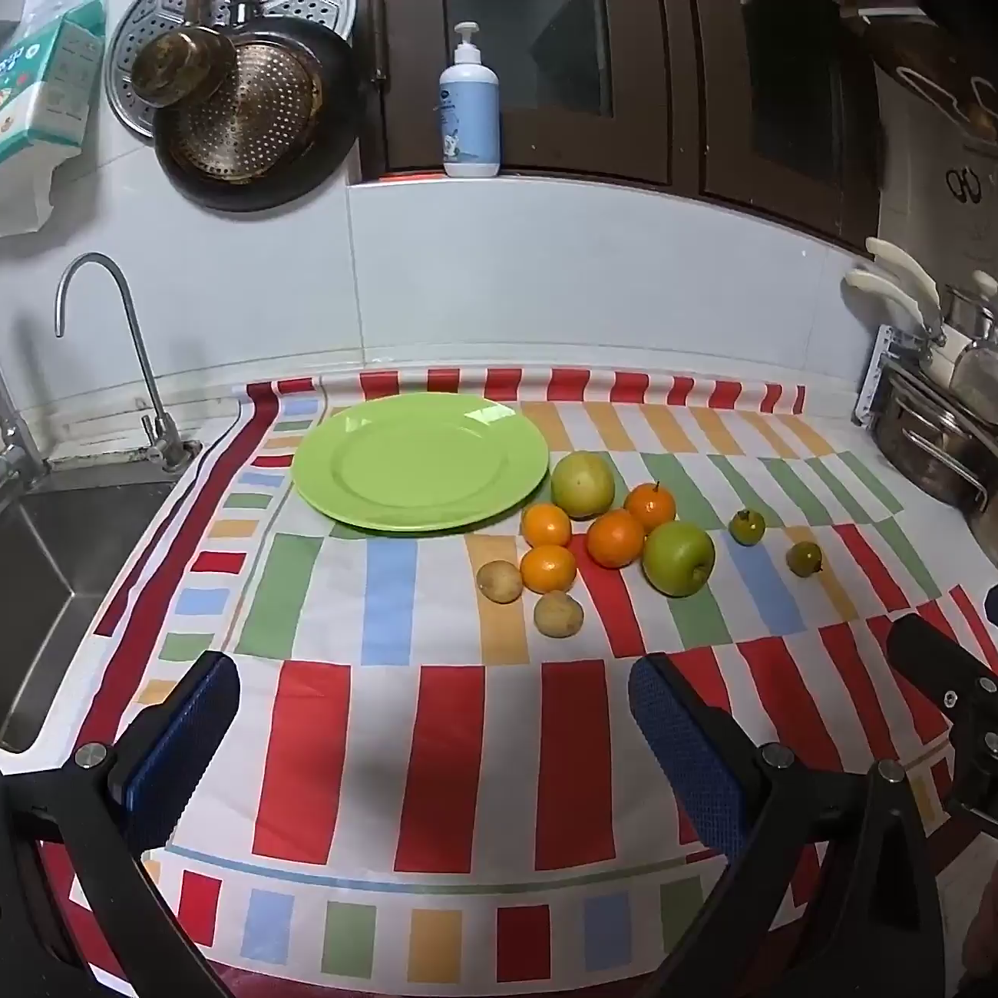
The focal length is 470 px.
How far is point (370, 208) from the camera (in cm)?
39.8
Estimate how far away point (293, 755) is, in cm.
21.3
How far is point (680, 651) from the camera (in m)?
0.249
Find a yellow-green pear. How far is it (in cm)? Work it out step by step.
Position in the image: (582, 485)
Opposite edges: (584, 451), (584, 520)
Size in the image = 520 - 451 = 69 px
Real size ≈ 5.1 cm
Depth = focal length × real size / size in the image = 470 × 5.1 / 69 = 34.7 cm
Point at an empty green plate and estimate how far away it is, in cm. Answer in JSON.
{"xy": [420, 462], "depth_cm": 41.3}
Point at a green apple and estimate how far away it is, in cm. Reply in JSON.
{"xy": [678, 558], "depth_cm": 26.3}
